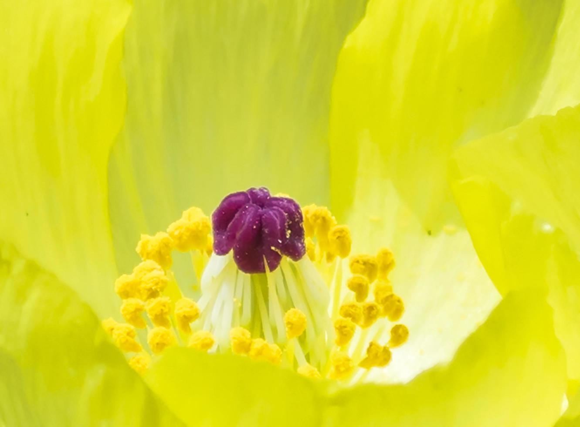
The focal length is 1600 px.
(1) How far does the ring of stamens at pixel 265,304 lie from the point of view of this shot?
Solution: 104 millimetres
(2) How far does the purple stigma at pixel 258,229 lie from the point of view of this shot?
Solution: 102 millimetres
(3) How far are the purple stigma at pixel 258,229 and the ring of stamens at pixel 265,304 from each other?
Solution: 5 millimetres
